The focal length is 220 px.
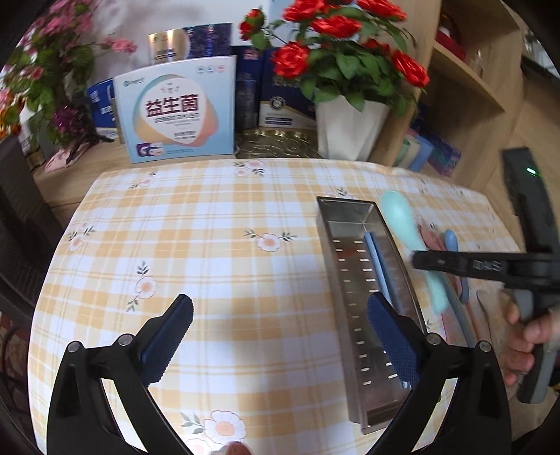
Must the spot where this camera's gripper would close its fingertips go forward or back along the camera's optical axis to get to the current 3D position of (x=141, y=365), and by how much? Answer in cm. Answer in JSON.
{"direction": "back", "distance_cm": 7.6}

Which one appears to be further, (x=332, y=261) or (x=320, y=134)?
(x=320, y=134)

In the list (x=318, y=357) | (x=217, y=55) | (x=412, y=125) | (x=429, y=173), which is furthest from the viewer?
(x=412, y=125)

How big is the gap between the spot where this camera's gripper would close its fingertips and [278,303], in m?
0.11

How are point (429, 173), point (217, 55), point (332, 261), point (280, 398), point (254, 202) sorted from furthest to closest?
point (429, 173) > point (217, 55) > point (254, 202) > point (332, 261) > point (280, 398)

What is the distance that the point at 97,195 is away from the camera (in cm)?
30.8

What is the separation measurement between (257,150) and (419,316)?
1.561 ft

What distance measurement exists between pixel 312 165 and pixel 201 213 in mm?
246

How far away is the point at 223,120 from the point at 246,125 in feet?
0.52

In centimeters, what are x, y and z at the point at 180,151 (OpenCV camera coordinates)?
(-23.3, -19.3, 44.5)

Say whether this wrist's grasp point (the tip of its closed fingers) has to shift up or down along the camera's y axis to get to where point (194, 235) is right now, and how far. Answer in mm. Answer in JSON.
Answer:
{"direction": "up", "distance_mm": 31}

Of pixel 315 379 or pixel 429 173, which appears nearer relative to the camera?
pixel 315 379

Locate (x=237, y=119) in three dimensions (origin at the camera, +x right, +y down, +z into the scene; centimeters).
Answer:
(-11.5, -31.3, 52.9)

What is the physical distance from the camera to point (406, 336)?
0.221 feet

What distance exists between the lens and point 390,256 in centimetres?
25.0

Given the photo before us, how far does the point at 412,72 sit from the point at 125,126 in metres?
0.58

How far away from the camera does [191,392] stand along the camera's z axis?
15.0cm

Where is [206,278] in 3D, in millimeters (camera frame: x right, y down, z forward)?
(-84, 53, 236)

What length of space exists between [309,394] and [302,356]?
0.04 meters

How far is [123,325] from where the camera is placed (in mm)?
178

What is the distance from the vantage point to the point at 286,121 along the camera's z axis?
0.60m

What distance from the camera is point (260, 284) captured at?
241mm

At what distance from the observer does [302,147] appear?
1.772 ft

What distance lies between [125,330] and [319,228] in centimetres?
27.5

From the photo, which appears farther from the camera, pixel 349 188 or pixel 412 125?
pixel 412 125

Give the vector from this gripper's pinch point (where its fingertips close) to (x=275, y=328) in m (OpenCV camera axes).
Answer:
(-0.003, 0.064, 0.078)

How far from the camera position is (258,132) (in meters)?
0.57
